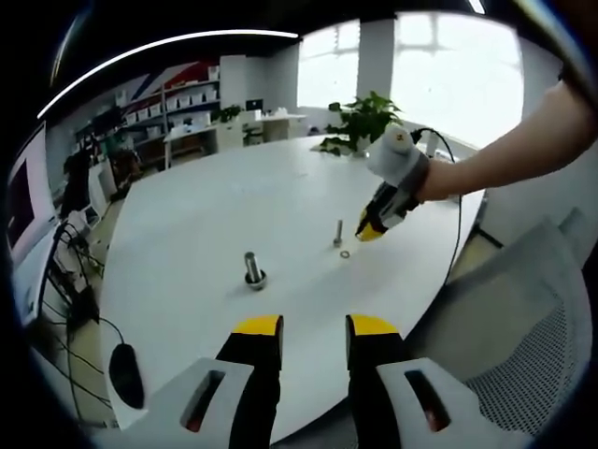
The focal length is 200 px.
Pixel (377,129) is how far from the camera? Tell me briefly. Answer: Pixel (377,129) sits about 84.7 centimeters away.
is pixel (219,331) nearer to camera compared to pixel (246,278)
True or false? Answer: true
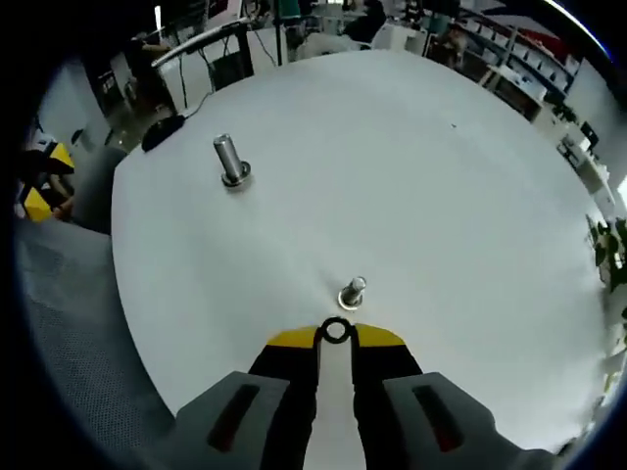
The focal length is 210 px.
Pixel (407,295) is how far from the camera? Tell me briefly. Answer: Pixel (407,295) sits about 17.0 centimeters away.
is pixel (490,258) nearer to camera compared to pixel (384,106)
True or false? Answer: true
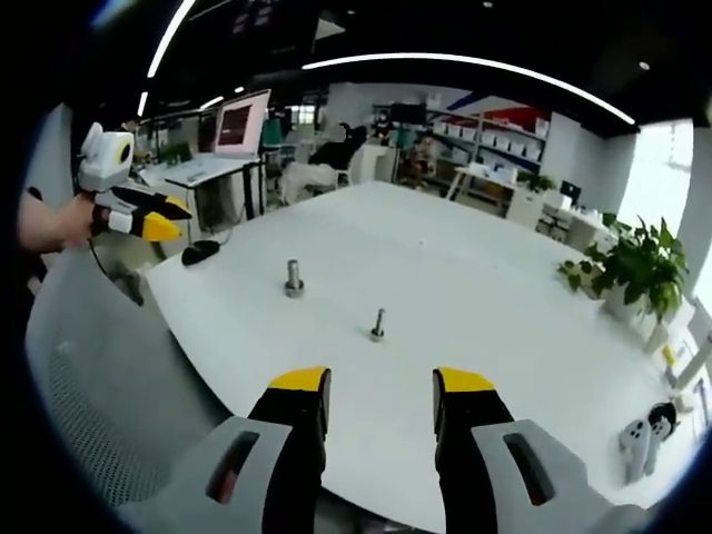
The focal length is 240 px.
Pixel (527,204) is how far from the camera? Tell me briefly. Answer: Pixel (527,204) sits about 232.7 centimeters away.
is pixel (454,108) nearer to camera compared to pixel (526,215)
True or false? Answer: false
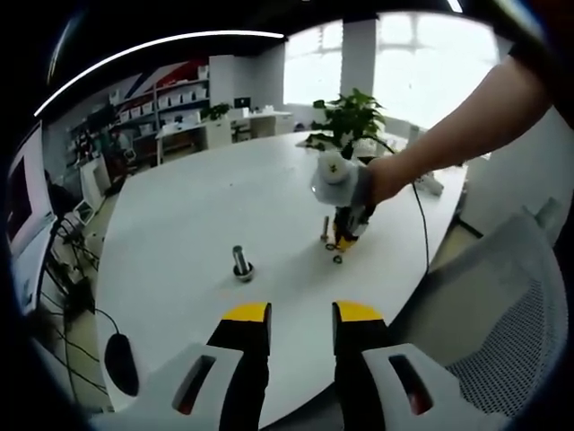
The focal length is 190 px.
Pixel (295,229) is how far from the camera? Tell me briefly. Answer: Pixel (295,229) sits about 43.2 centimeters away.
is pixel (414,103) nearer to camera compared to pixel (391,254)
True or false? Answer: false
